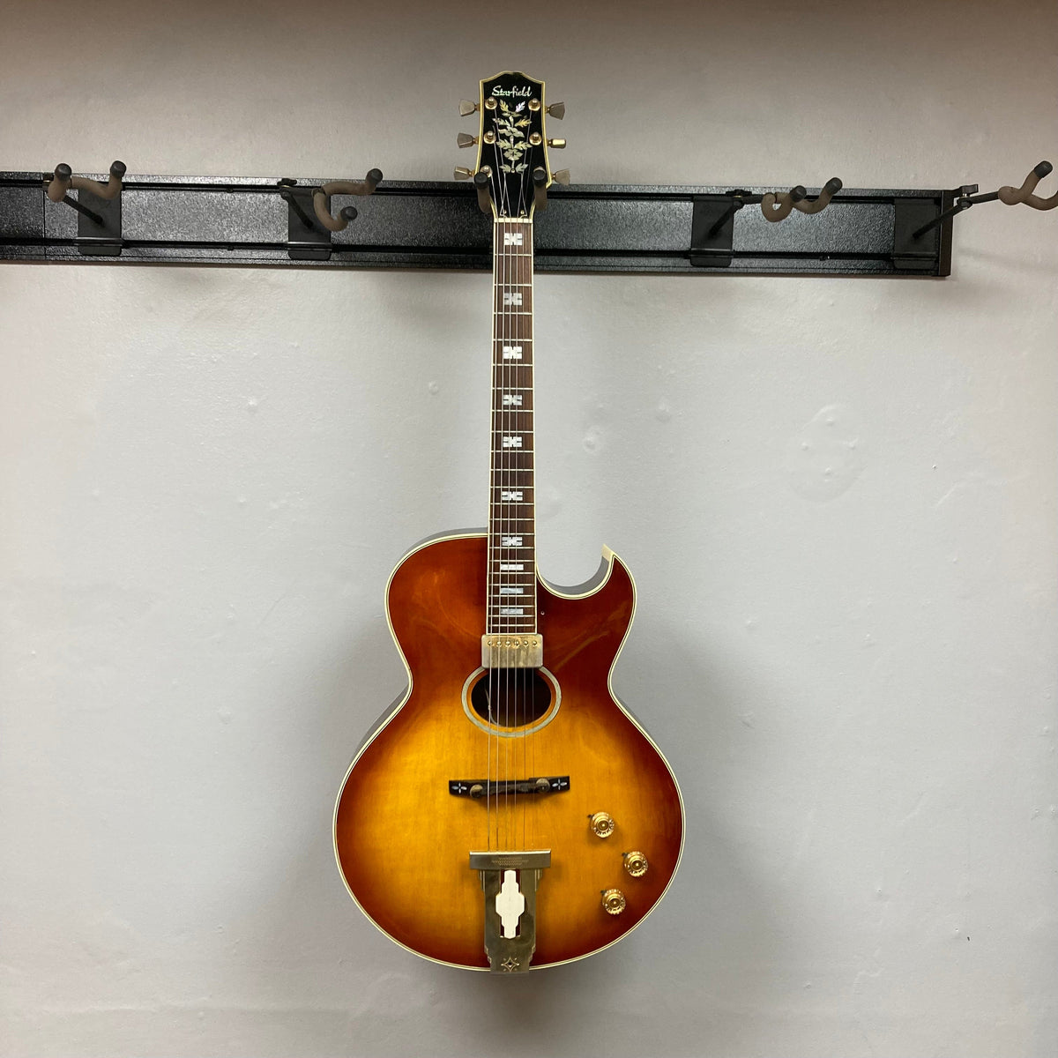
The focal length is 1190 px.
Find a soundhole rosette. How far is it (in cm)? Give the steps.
Position in the image: (511, 700)
Endpoints: (462, 702), (561, 699)
Apparent size = √((561 - 462)² + (702 - 699)²) = 99 px
Actual size ≈ 11.0 cm
Distance from the camera = focal length × actual size / apparent size = 1190 × 11.0 / 99 = 132.2 cm
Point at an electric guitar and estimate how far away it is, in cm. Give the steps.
Position in the image: (506, 682)
Endpoints: (506, 968), (512, 73)
Apparent size = √((512 - 506)² + (968 - 73)²) = 895 px
Actual size ≈ 99.9 cm
Distance from the camera = focal length × actual size / apparent size = 1190 × 99.9 / 895 = 132.8 cm
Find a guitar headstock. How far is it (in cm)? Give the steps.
Position in the image: (512, 143)
Endpoints: (509, 73), (515, 217)
Apparent size = √((515 - 509)² + (217 - 73)²) = 144 px
Actual size ≈ 16.3 cm
Distance from the camera = focal length × actual size / apparent size = 1190 × 16.3 / 144 = 134.7 cm
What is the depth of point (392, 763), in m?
1.312
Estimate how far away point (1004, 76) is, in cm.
152.7
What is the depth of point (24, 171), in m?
1.486
